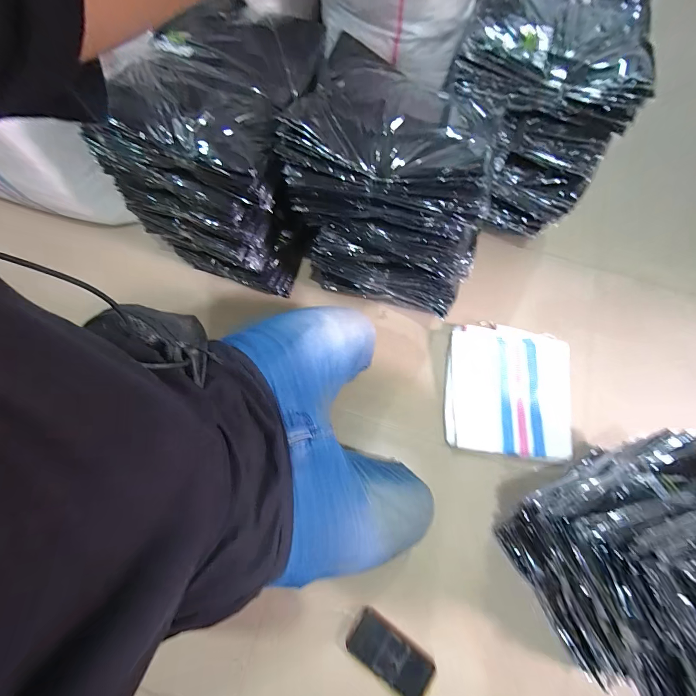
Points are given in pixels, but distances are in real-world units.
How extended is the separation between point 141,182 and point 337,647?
0.969 meters

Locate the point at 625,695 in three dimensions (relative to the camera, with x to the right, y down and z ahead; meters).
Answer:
(0.573, 0.718, 0.643)

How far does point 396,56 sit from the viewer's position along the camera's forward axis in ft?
1.940

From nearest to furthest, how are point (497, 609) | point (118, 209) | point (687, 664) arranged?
point (687, 664), point (497, 609), point (118, 209)

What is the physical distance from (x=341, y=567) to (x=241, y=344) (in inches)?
14.64

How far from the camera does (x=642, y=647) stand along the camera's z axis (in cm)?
42.7

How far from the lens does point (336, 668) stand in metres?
0.609

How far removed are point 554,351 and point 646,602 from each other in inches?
19.65

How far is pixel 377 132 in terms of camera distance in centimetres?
50.4

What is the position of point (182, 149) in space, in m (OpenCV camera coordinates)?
(-0.265, -0.319, 0.513)

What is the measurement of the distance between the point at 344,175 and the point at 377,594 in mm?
793

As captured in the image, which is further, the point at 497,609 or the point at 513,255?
the point at 513,255

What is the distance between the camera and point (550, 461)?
0.702 metres

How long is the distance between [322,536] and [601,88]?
83.1 cm

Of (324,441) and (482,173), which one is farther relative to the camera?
(324,441)

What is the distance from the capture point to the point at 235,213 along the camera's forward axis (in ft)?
1.970

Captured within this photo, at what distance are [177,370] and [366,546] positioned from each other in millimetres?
378

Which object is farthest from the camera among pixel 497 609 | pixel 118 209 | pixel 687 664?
pixel 118 209

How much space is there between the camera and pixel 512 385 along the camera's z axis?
0.764 metres

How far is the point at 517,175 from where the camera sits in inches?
26.52

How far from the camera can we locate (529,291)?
0.871m

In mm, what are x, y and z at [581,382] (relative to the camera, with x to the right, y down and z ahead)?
(618, 93, 826)

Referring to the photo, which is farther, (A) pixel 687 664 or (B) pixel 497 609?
(B) pixel 497 609
